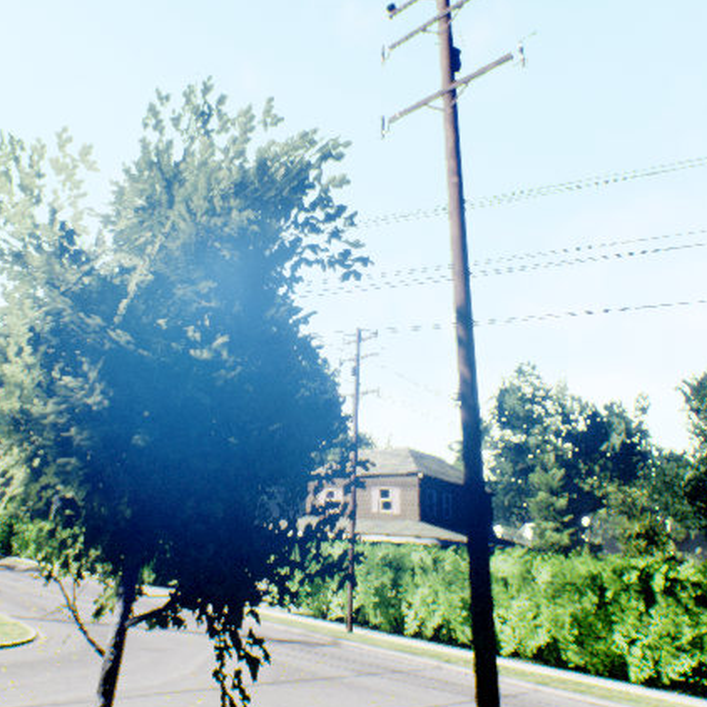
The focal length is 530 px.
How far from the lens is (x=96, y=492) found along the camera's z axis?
3.75 m

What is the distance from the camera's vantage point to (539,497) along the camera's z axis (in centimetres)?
7921

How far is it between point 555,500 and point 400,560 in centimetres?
6170

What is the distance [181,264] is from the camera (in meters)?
4.44

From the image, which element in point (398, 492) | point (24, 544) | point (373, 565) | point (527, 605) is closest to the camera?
point (527, 605)

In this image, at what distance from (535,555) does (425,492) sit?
18.9 m

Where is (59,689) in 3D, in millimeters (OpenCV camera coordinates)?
(-5344, 5964, 9796)

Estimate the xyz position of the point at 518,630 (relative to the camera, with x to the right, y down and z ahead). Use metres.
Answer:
(5.10, 8.75, 19.32)

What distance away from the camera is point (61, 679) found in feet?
34.2

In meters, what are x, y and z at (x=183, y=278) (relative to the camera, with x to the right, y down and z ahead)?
(-1.52, -0.67, 4.52)

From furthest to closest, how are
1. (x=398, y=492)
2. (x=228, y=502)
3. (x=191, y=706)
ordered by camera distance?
(x=398, y=492) → (x=191, y=706) → (x=228, y=502)

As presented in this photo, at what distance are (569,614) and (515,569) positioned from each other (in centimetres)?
200

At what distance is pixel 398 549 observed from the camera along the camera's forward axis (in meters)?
23.1

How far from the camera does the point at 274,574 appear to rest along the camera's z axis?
4859 mm

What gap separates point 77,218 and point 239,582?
11.3ft

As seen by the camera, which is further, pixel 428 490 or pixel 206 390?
pixel 428 490

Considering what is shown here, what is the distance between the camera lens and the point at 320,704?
11067 millimetres

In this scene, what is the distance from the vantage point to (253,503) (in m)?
5.91

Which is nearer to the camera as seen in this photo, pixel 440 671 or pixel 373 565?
pixel 440 671

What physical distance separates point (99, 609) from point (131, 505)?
1.21 meters

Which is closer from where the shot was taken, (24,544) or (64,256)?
(64,256)

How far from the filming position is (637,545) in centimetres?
5387

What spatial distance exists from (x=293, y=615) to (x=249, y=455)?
69.3 feet
